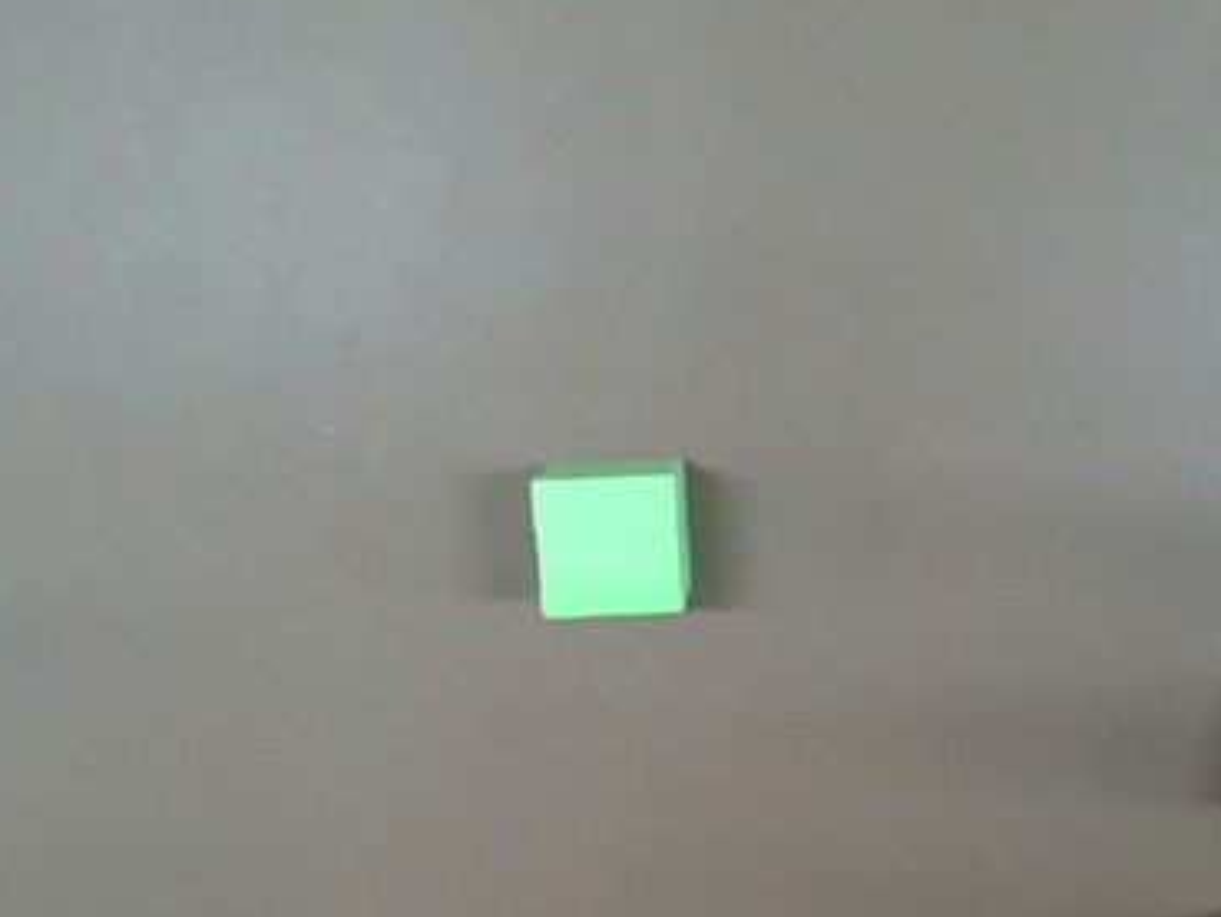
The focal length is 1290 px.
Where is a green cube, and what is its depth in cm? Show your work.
Pixel: (610, 544)
Endpoints: (535, 544), (690, 537)
Apparent size = √((690 − 535)² + (544 − 537)²) = 155 px
True size ≈ 6.6 cm
Distance = focal length × true size / apparent size = 1290 × 6.6 / 155 = 54.9 cm
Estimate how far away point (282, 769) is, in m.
0.627
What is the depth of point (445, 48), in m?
0.560
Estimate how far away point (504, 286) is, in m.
0.580
